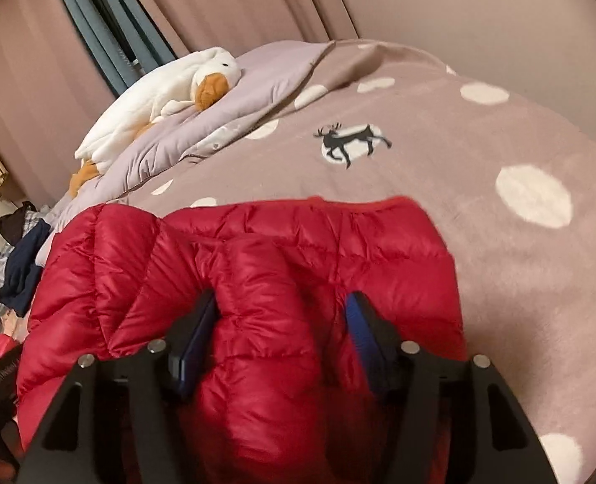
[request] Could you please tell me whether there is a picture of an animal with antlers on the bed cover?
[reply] Yes, there is one on the bed cover.
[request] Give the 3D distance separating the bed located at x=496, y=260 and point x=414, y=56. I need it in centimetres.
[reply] Around 44.8 cm.
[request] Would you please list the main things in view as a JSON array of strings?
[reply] ["red quilted item", "bed", "spotted bed cover", "white and orange plush toy", "curtains", "dark clothing", "gripper fingers"]
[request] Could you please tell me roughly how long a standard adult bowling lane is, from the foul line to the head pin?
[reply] About 18 metres (60 feet).
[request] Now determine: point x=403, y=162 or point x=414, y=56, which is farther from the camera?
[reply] I think point x=414, y=56.
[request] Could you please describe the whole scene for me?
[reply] A gripper with two dark fingers is at a bed, with a puffy red quilted item in front of it. The bed has a dusty pink cover with pale spots and a dark deer design, and a white and orange plush toy lies on it towards the back. Curtains hang behind the bed, and some dark clothing is at the left edge.
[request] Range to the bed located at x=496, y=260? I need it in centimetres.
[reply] 11.4 cm, roughly.
